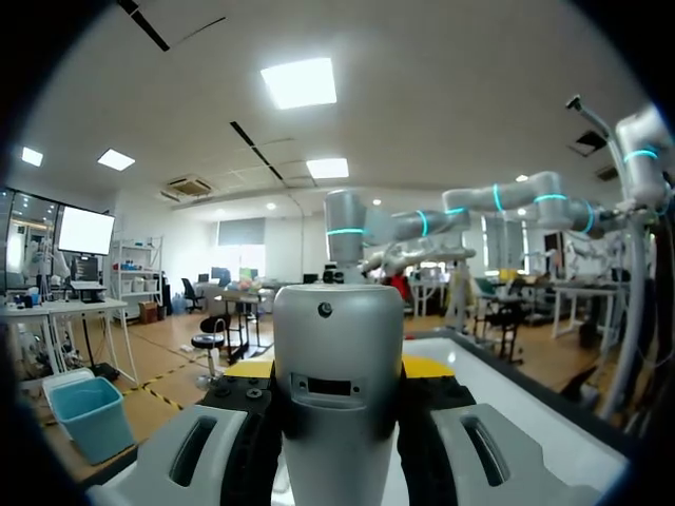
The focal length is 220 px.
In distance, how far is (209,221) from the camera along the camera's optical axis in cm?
529.7

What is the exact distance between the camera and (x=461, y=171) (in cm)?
312.6

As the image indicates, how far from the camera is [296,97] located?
162.6 cm

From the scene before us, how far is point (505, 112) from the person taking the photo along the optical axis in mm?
1504

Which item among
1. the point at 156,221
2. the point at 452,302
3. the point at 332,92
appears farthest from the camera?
the point at 156,221

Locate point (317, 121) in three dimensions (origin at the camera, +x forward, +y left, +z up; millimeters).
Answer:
(2127, 276, 1544)

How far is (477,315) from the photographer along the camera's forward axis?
2.298m

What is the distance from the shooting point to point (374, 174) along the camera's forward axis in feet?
11.624

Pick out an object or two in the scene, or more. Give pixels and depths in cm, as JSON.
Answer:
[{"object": "grey probe", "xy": [338, 348], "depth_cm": 6.9}]

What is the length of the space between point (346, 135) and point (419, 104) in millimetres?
982

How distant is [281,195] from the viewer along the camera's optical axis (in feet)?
13.627

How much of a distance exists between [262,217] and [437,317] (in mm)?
4502

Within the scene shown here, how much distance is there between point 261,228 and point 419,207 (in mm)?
3726

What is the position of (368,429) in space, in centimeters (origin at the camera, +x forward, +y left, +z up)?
(6.6, -1.0, -6.4)

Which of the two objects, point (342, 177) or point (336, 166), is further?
point (342, 177)

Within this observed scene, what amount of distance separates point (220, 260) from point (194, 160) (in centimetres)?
301.0

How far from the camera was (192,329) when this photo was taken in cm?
303.3

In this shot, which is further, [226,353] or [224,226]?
[224,226]
